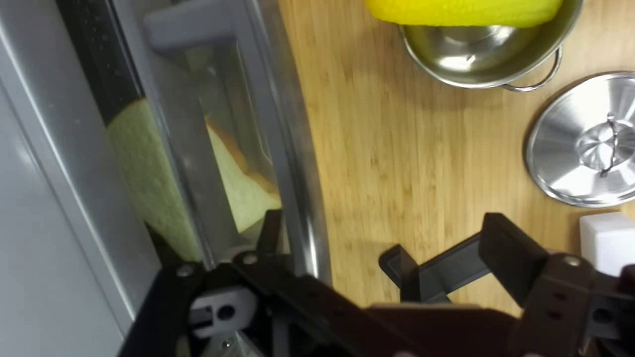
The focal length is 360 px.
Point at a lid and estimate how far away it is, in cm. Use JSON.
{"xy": [576, 144], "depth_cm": 31.5}
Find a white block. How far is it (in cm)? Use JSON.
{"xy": [607, 238], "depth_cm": 31.2}
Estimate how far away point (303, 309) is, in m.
0.09
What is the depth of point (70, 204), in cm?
15.8
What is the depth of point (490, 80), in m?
0.28
